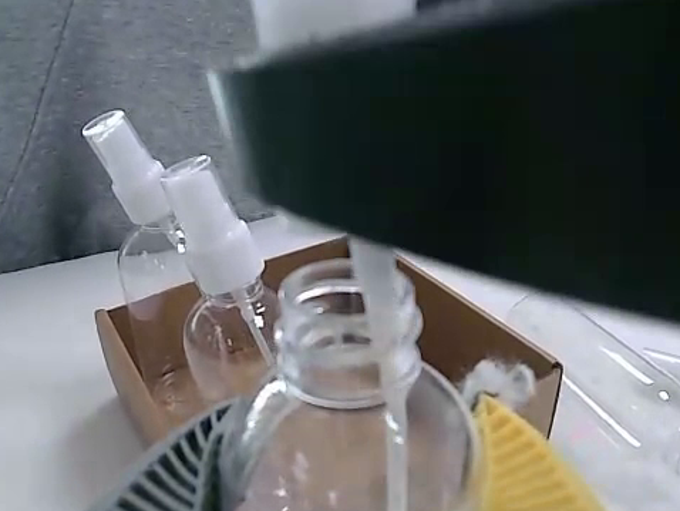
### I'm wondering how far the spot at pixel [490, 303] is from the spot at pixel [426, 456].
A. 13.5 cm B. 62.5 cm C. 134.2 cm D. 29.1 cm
D. 29.1 cm

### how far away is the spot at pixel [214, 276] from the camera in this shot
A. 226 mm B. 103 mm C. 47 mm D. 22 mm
A. 226 mm

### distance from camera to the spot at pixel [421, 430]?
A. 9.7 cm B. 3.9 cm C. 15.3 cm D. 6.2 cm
A. 9.7 cm

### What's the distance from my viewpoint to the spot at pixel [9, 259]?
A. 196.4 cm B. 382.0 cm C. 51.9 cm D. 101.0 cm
C. 51.9 cm

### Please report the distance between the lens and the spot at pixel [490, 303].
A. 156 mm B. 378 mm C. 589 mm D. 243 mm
B. 378 mm

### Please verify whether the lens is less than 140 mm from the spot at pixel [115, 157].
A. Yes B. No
B. No

